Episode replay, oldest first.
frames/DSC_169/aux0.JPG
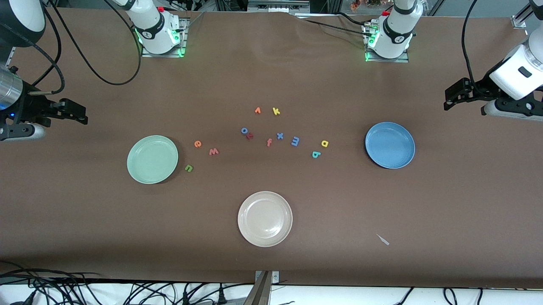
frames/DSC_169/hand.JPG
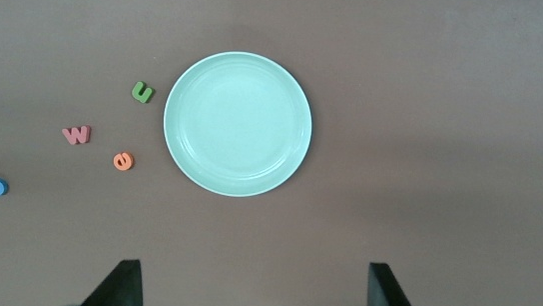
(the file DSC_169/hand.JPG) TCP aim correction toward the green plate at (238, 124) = Left 4.8 cm, then up 2.4 cm
